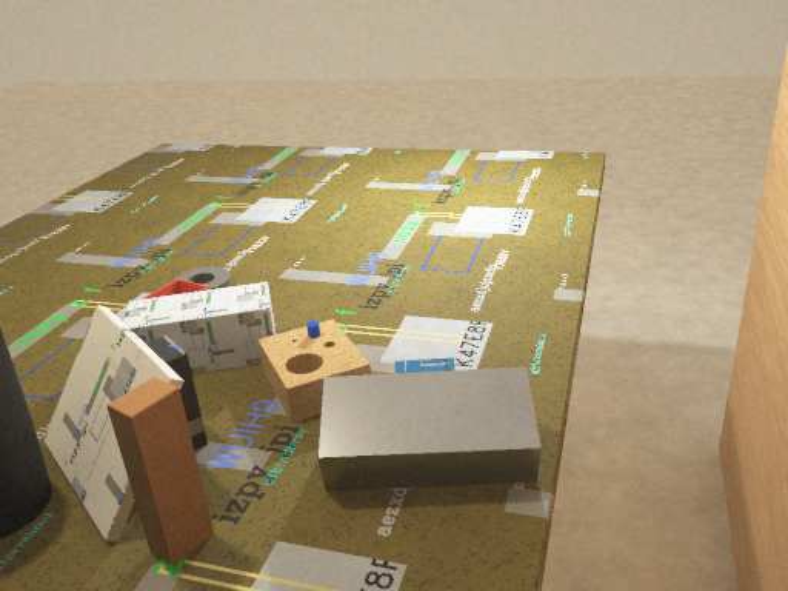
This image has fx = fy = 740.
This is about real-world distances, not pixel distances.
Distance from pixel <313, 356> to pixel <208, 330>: 12 cm
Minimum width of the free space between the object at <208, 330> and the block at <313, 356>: 1 cm
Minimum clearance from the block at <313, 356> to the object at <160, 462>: 13 cm
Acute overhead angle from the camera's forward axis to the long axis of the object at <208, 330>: 81°
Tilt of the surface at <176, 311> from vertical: 90°
